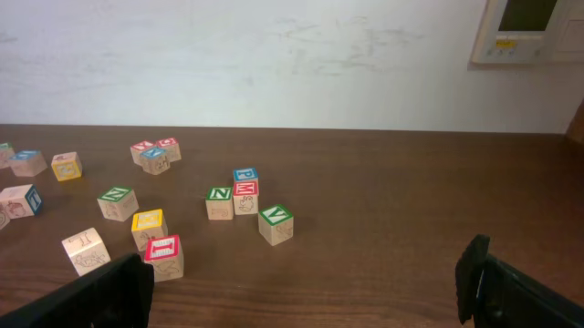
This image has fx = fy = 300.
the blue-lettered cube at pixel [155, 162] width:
4.0cm
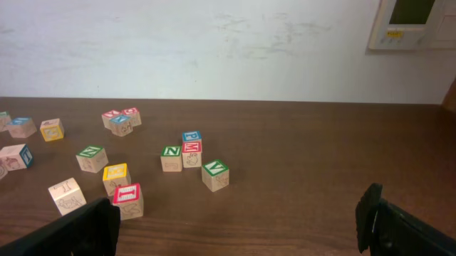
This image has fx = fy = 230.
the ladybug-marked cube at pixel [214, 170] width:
4.2cm
